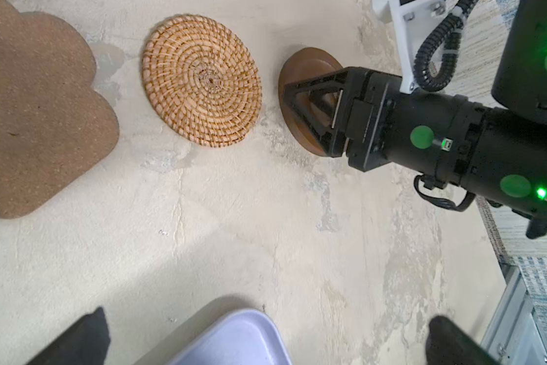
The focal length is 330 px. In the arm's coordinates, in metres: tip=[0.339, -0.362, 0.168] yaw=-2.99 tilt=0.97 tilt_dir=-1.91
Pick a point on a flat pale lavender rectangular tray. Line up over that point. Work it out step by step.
Flat pale lavender rectangular tray: pixel (220, 351)
Spot straight below the gripper: (127, 303)
Error right in the image ≈ 0.067 m
Error up in the image ≈ -0.032 m
Image right, in the arm's axes = (cos(yaw), sin(yaw)) = (cos(-2.99), sin(-2.99)) = (-0.989, -0.151)
Image up, in the arm's axes = (-sin(yaw), cos(yaw)) = (0.151, -0.989)
Move = error right · image right + error up · image up = 0.067 · (-0.989, -0.151) + (-0.032) · (0.151, -0.989) = (-0.071, 0.022) m
Target = tip + move = (0.339, -0.362) + (-0.071, 0.022) = (0.268, -0.340) m
Length of the move = √((-0.071)² + 0.022²) = 0.074 m
Lined up to begin with (within 0.02 m)? 0.074 ≥ 0.02, so no
